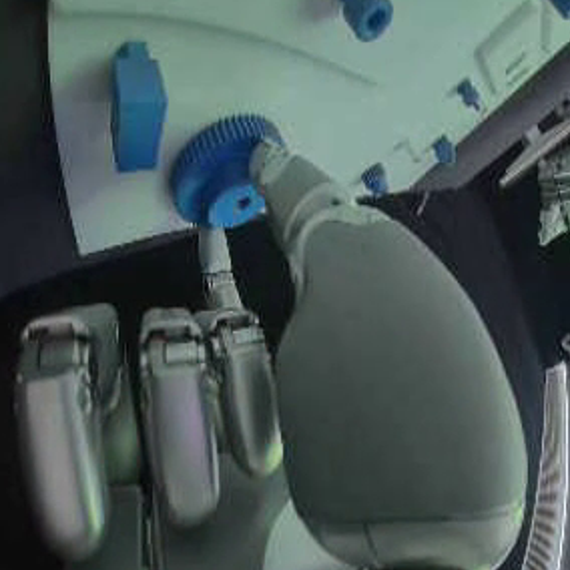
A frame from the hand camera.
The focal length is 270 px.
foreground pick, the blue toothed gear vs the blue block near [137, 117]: blue block
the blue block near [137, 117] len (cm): 3.0
